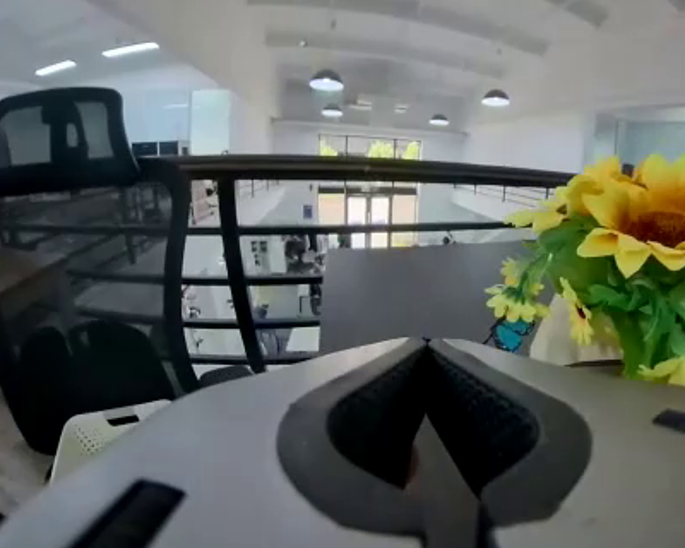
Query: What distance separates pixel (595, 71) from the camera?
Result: approx. 6.7 ft
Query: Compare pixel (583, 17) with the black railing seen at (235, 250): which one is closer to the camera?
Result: the black railing seen at (235, 250)
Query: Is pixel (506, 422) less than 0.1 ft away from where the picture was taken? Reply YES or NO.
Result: NO
